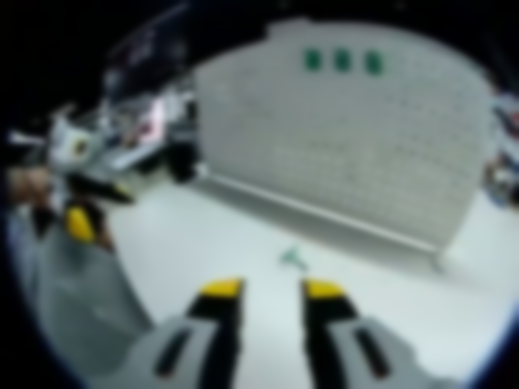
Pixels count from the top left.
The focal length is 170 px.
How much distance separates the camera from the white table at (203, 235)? 0.323 metres.
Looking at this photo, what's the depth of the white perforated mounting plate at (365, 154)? 0.254 metres.
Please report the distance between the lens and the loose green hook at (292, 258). 0.270 metres.
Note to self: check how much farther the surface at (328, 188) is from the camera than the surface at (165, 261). 0.069 metres.
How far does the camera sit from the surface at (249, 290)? 0.222 metres.
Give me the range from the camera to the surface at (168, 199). 0.455 metres.
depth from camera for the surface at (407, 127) 0.187 metres.
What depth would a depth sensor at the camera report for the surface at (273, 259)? 0.271 metres.
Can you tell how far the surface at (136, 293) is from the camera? 0.190 metres.
